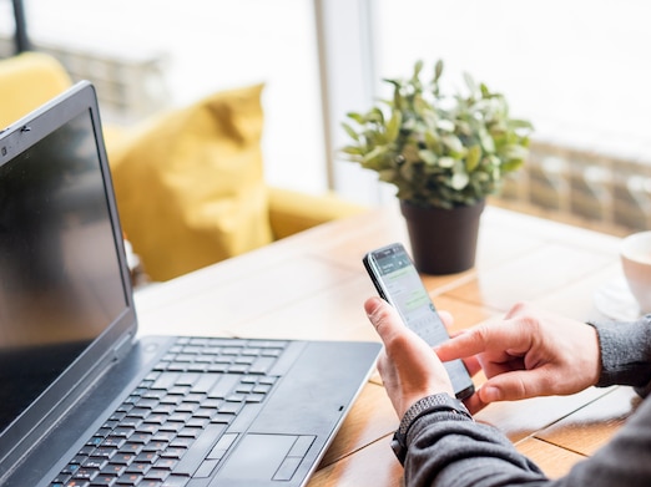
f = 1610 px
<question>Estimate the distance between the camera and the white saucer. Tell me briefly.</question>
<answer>1.70 meters.</answer>
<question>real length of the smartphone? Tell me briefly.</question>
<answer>About 0.16 meters, I think.</answer>
